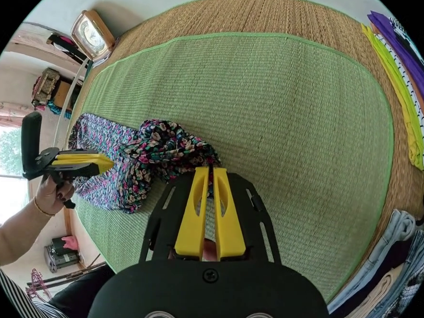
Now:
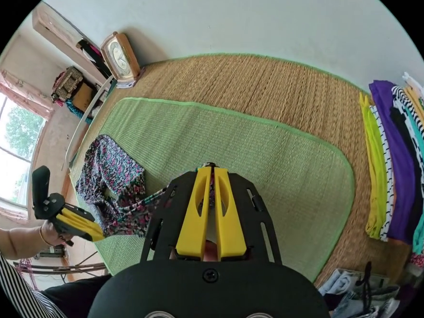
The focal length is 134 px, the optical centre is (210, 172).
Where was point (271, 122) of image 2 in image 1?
[279, 34]
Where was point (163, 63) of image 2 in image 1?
[139, 25]
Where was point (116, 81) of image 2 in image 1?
[92, 62]
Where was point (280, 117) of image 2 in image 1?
[287, 31]
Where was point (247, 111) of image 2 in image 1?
[245, 30]
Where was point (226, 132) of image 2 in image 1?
[224, 51]
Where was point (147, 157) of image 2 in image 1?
[127, 111]
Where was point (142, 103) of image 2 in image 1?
[119, 65]
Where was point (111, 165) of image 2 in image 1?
[92, 140]
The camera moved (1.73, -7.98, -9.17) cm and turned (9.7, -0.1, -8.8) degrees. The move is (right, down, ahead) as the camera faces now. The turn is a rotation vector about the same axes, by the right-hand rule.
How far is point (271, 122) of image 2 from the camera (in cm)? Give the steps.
Same point in image 1: (279, 34)
Lens distortion: too large to triangulate
Depth ~ 26.9 cm
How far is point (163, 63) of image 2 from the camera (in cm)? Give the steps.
Same point in image 1: (139, 25)
Lens distortion: too large to triangulate
Depth ~ 51.9 cm
